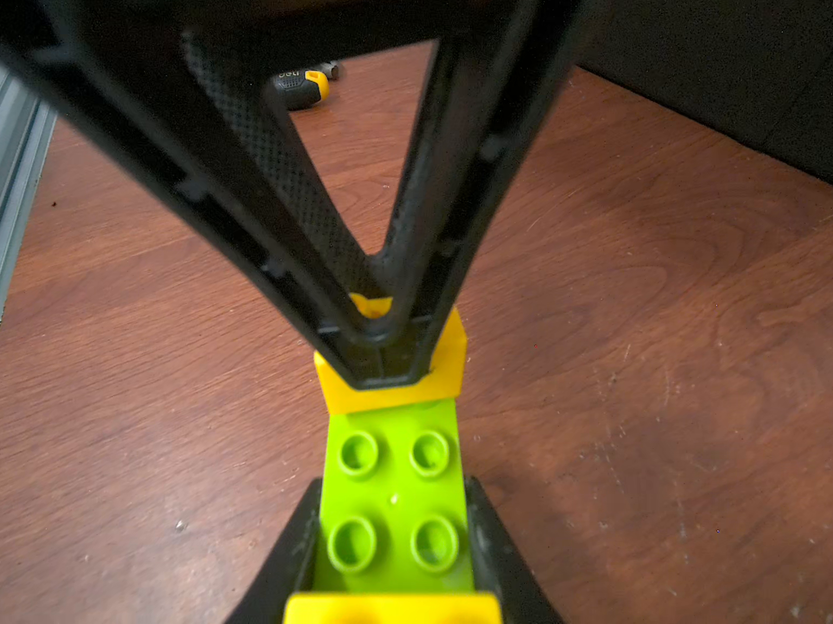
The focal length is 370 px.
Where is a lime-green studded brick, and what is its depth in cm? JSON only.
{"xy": [392, 546], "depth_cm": 7.6}
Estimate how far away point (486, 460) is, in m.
0.139
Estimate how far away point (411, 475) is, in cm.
8.3
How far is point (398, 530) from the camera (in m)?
0.077
